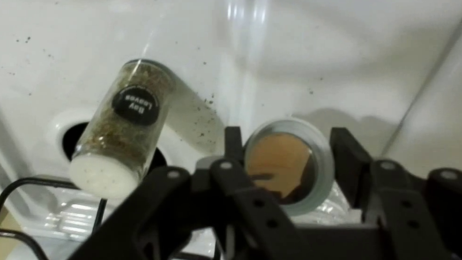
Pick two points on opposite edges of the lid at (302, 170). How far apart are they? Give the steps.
True span ≈ 4.6 cm
Edge pixels: (257, 129), (328, 195)
Apparent span = √((328 - 257)² + (195 - 129)²) = 97 px
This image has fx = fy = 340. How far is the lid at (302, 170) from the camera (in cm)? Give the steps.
Depth = focal length × true span / apparent span = 340 × 4.6 / 97 = 16.1 cm
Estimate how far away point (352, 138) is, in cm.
15.0
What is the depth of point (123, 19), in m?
0.22
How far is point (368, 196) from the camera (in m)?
0.12
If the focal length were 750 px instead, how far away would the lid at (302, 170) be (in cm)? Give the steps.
Depth = focal length × true span / apparent span = 750 × 4.6 / 97 = 35.6 cm
